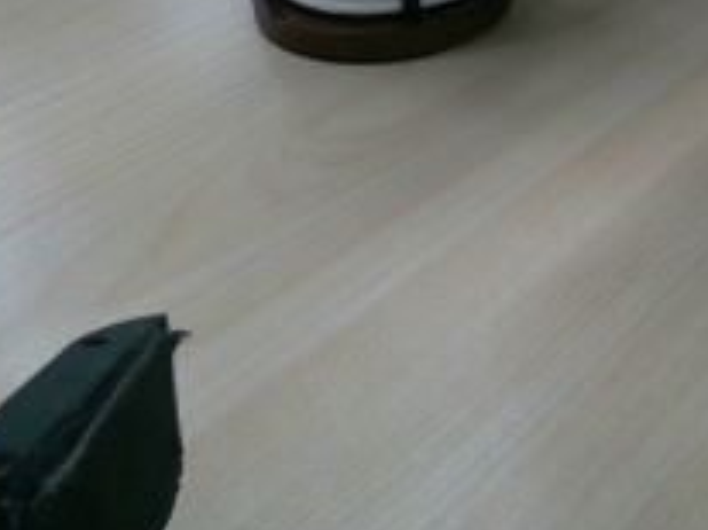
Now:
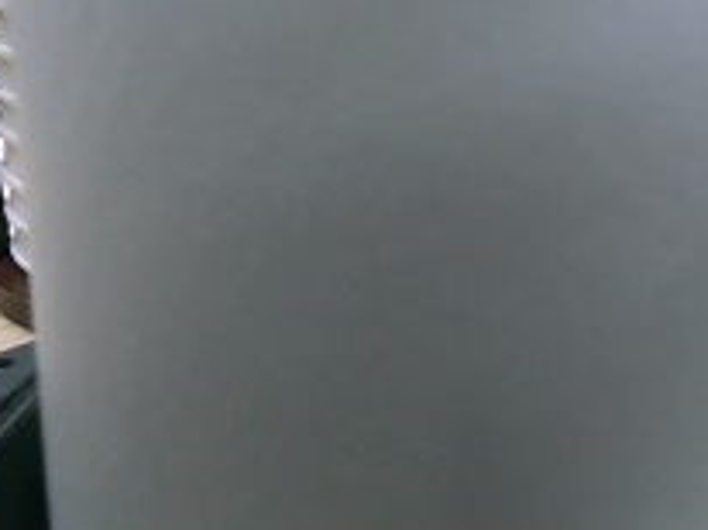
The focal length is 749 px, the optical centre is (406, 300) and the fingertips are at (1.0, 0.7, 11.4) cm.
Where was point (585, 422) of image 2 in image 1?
out of view
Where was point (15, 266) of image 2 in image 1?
[286, 0]
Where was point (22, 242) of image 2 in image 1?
out of view
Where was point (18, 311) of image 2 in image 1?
[298, 39]
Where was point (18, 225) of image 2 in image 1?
out of view
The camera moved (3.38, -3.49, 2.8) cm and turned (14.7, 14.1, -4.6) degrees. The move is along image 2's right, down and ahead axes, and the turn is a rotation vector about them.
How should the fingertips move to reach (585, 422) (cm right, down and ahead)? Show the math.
In image 1: out of view, so can't triangulate
Depth by eye ~ 5.8 cm
Right of the camera = (x - centre x) * depth / focal length = (585 - 406) * 5.8 / 749 = 1.4 cm
Down from the camera = (y - centre y) * depth / focal length = (422 - 300) * 5.8 / 749 = 0.9 cm
From the fingertips = (right, down, depth) - fingertips = (1.4, 0.9, 5.8) - (1.0, 0.7, 11.4) = (0.4, 0.2, -5.6) cm
Between the fingers? no
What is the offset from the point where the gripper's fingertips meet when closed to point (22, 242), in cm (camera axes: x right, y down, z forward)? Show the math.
In image 1: out of view, so can't triangulate
Depth by eye ~ 25.4 cm
Right of the camera = (x - centre x) * depth / focal length = (22 - 406) * 25.4 / 749 = -13.0 cm
Down from the camera = (y - centre y) * depth / focal length = (242 - 300) * 25.4 / 749 = -2.0 cm
From the fingertips = (right, down, depth) - fingertips = (-13.0, -2.0, 25.4) - (1.0, 0.7, 11.4) = (-14.0, -2.7, 14.0) cm
Between the fingers? no
